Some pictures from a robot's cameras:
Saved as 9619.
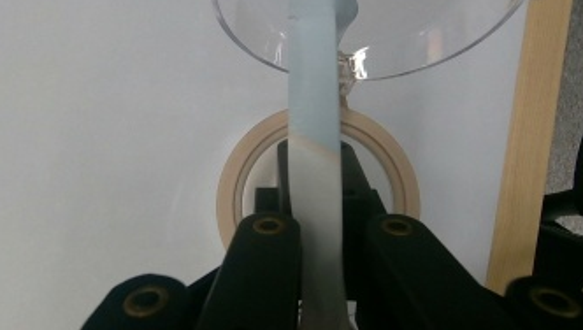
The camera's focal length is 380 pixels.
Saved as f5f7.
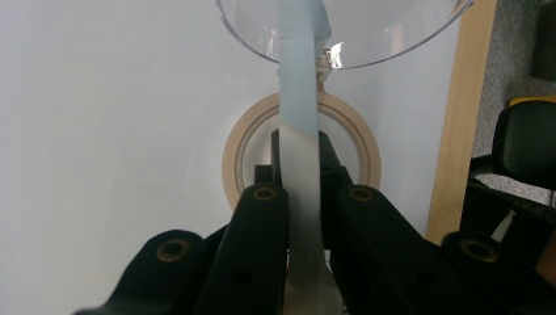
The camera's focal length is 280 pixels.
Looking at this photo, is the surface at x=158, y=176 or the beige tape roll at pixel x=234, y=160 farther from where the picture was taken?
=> surface at x=158, y=176
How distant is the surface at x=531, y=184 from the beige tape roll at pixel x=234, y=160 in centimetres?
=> 34.0
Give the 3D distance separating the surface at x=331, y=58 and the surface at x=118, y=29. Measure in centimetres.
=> 18.7
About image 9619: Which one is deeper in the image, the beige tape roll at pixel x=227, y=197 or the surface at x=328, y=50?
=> beige tape roll at pixel x=227, y=197
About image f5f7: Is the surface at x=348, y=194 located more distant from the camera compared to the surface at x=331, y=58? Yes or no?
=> No
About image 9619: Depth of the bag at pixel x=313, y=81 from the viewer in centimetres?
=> 9.1
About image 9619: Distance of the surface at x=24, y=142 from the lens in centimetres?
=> 22.4
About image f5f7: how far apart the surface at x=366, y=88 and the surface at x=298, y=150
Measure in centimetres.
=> 18.1
